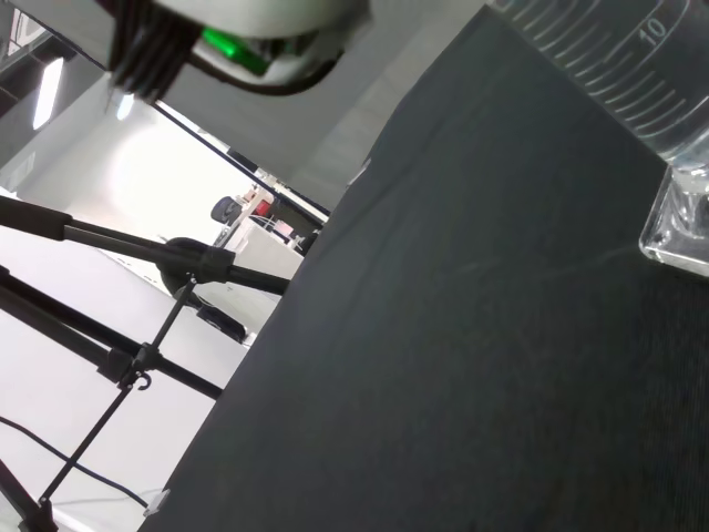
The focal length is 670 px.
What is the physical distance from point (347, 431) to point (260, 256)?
2464 mm

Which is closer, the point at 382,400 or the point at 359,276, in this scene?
the point at 382,400

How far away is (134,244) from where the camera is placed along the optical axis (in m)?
0.738

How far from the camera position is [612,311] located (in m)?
0.167

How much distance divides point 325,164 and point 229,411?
1.823 meters

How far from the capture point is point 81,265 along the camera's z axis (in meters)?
2.684

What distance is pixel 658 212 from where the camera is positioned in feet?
0.543

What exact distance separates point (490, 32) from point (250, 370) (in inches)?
14.18

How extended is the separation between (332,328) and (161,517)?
20.6 cm

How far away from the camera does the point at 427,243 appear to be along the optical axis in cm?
34.7

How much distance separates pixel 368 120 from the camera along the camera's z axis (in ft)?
6.812

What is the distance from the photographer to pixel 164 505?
503mm

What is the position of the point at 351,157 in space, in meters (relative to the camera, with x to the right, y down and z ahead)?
(-0.019, -0.360, 2.223)

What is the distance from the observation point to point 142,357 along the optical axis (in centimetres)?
87.1

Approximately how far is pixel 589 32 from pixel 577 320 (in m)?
0.078

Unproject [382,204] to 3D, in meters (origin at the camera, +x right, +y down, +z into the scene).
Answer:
(0.019, -0.049, 0.521)

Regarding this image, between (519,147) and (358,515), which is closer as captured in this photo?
(358,515)

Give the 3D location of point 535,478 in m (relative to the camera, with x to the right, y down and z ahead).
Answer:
(0.039, 0.047, 0.151)

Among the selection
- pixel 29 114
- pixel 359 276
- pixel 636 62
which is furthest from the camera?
pixel 29 114

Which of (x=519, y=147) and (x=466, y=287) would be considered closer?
(x=466, y=287)

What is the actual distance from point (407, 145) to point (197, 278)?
27.9cm

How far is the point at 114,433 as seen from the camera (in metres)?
2.354

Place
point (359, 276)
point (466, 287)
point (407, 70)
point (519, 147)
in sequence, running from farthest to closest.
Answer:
point (407, 70) → point (359, 276) → point (519, 147) → point (466, 287)
